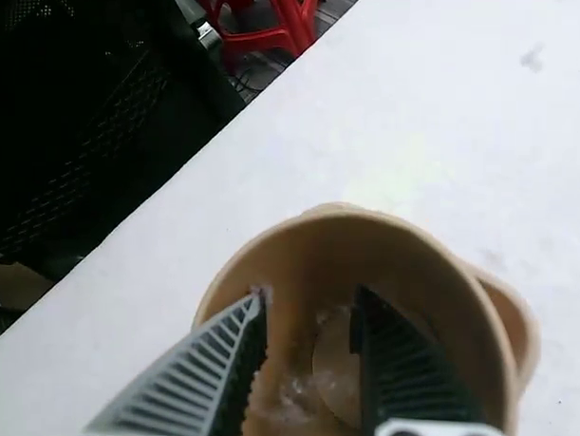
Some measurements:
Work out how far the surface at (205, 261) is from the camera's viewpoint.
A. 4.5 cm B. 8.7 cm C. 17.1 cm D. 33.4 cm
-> D. 33.4 cm
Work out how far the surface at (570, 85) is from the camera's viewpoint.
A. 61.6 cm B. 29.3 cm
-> B. 29.3 cm
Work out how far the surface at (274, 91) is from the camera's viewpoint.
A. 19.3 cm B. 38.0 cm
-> B. 38.0 cm
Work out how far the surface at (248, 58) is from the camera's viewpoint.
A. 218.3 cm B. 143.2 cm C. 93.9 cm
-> B. 143.2 cm
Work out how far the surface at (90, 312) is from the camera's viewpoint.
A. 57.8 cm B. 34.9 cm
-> B. 34.9 cm
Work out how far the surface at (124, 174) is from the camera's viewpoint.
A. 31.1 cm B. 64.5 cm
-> B. 64.5 cm
